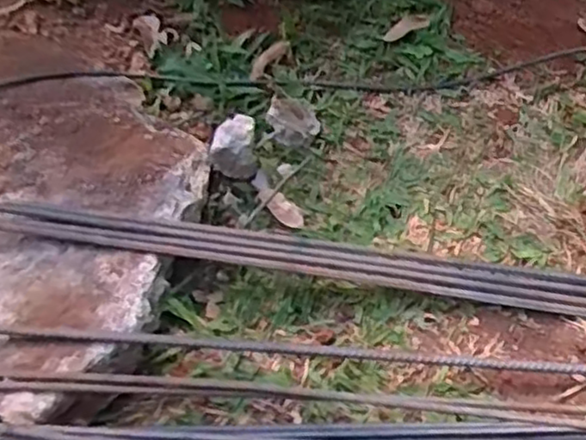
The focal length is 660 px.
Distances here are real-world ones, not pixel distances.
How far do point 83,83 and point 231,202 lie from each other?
11.15 inches

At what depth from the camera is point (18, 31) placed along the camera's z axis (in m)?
1.137

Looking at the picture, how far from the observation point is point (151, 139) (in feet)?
2.888

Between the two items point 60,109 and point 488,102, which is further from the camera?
point 60,109

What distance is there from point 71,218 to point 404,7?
0.550 m

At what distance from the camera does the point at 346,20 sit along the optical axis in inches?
40.11

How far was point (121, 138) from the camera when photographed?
909 millimetres

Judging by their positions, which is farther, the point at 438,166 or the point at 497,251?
the point at 438,166

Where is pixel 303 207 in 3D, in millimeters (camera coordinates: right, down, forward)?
(18, -16, 849)

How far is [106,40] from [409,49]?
449 millimetres

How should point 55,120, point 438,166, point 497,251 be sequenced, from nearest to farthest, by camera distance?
point 497,251 → point 438,166 → point 55,120

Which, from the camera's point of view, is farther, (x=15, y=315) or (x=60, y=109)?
(x=60, y=109)

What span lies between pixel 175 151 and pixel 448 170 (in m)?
0.333

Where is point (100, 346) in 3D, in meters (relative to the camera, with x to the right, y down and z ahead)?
(-0.175, 0.121, 0.711)

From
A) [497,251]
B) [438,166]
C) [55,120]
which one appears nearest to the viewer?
[497,251]

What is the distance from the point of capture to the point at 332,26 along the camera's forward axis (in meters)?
1.021

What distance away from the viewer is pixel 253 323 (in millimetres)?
762

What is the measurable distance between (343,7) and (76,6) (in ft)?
1.385

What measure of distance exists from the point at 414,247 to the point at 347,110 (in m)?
0.253

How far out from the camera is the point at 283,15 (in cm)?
101.3

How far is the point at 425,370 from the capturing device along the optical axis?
66.8 cm

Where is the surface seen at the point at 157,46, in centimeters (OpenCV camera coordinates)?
(-18.9, -25.7, 106.3)

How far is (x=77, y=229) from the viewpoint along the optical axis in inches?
31.55
